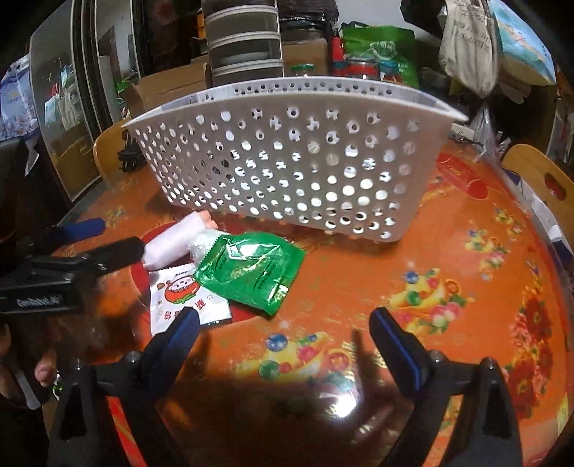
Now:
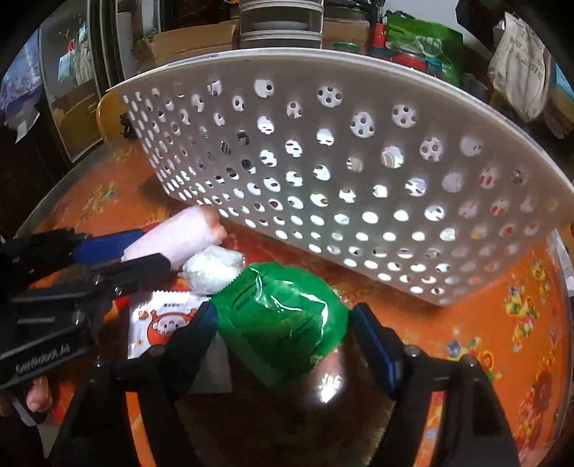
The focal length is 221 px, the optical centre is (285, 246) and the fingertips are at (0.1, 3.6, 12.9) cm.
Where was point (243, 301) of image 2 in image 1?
[223, 261]
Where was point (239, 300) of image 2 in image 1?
[219, 262]
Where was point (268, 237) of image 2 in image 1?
[247, 216]
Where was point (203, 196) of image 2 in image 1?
[197, 196]
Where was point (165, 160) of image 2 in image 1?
[167, 178]
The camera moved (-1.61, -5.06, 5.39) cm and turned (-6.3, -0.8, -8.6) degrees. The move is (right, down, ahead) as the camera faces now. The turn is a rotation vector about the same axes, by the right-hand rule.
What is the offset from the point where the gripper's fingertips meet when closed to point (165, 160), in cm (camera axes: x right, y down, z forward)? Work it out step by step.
In image 1: (167, 178)
Lens distortion: too large to triangulate
Depth by eye ≈ 13.3 cm
Right of the camera ≈ -8.6 cm
Down from the camera ≈ -6.2 cm
Offset = (right, down, depth) - fingertips = (-8.6, -6.2, 13.3) - (0.1, 3.6, 12.9) = (-8.7, -9.8, 0.4) cm
Between the fingers? no
